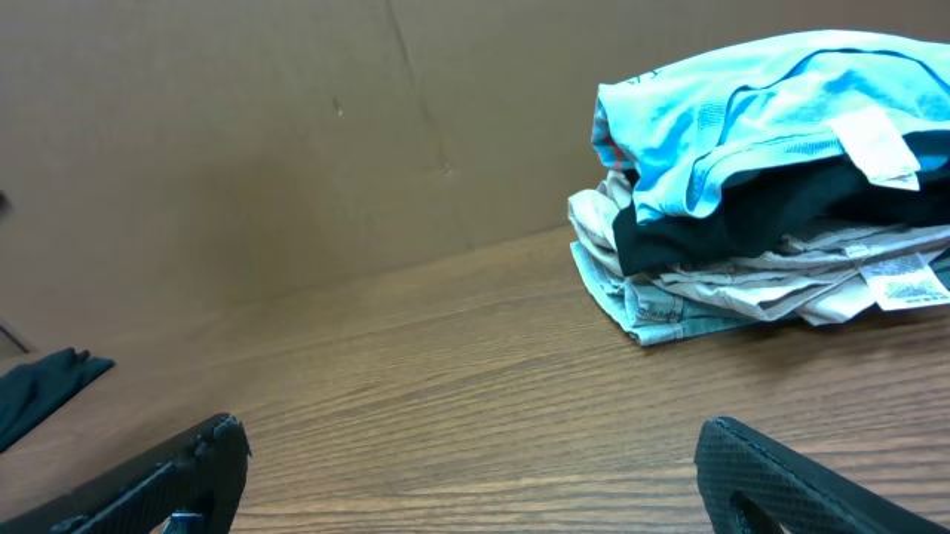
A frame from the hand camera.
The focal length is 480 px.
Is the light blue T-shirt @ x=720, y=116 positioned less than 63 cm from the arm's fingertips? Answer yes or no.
yes
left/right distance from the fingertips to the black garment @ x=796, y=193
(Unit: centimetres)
19.6 cm right.
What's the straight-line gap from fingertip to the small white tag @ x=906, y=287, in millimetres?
approx 327 mm
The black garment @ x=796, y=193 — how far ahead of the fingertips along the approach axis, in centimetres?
Estimated 21.0 cm.
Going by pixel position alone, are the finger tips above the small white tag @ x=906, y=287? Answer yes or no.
No.
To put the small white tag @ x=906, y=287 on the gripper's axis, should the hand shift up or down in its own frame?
It's down in the gripper's frame.
